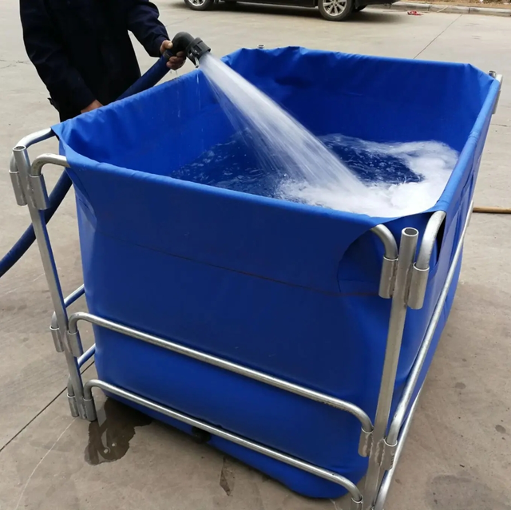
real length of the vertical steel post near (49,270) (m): 0.9
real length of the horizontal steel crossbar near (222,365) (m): 1.0
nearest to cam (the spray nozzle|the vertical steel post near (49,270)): vertical steel post
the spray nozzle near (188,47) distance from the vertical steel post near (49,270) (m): 1.1
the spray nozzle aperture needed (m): 0.1
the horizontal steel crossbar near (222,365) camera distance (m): 2.6
